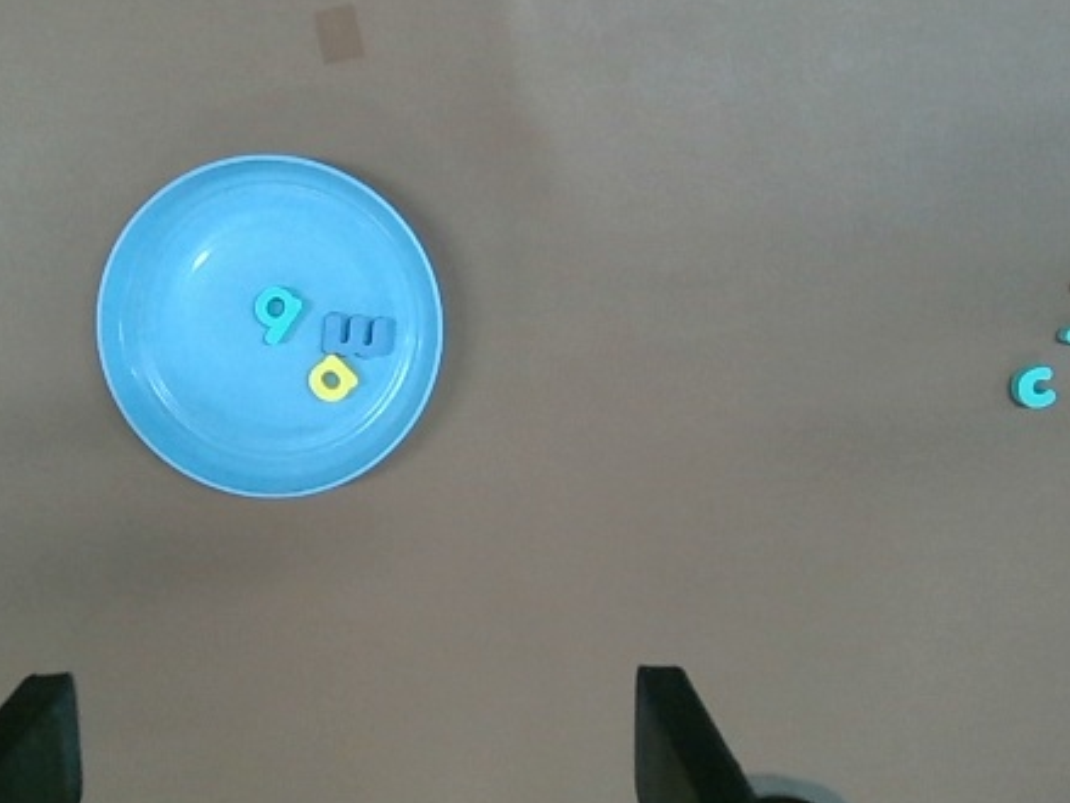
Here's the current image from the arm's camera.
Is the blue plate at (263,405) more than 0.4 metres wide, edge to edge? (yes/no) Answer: no
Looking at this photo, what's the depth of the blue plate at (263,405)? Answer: The camera is 56.3 centimetres from the blue plate at (263,405).
